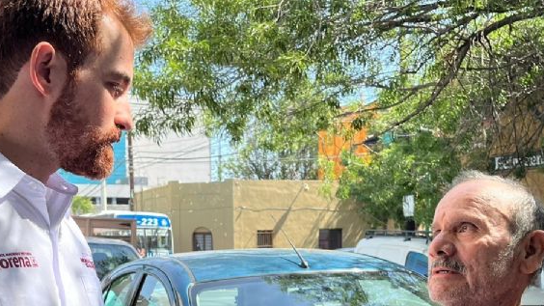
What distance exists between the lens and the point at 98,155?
1417 millimetres

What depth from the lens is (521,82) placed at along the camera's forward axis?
949cm

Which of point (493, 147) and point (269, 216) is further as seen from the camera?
point (269, 216)

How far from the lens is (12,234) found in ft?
4.21

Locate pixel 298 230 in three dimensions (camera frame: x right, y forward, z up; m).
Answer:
(1.15, 31.66, -3.41)

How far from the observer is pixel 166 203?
35.0 metres

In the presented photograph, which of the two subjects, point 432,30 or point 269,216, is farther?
point 269,216

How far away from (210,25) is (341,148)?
14080 mm

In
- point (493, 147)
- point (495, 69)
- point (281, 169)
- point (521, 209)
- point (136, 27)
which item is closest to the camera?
point (136, 27)

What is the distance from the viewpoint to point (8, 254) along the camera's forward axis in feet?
4.09

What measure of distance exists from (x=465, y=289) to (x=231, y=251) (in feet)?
7.35

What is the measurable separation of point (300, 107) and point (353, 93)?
2.63 feet

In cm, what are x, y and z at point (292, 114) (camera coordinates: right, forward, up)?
(29, 1032, 55)

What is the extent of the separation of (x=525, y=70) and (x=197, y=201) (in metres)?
24.2

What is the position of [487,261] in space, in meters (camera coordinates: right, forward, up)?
(0.56, 1.90, -0.28)

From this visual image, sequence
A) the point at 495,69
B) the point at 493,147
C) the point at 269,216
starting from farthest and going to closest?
the point at 269,216
the point at 493,147
the point at 495,69

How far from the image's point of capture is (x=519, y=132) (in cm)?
1331

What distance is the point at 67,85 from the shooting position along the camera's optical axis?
4.46ft

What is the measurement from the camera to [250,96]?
8.60 m

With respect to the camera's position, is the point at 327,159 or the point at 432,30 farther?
the point at 327,159

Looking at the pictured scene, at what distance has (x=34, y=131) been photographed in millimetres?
1383

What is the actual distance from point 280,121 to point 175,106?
6.84 ft

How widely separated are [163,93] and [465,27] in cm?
354
